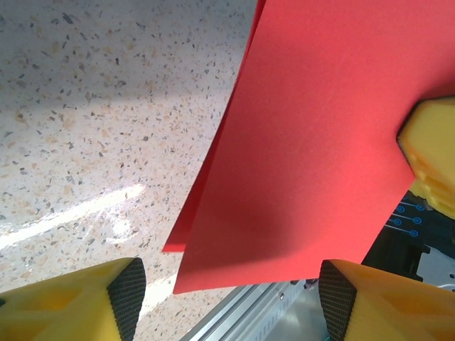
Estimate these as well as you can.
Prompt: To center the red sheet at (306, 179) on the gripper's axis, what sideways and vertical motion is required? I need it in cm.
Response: right 2.3; up 3.1

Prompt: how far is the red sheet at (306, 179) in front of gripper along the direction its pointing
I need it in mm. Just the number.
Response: 9

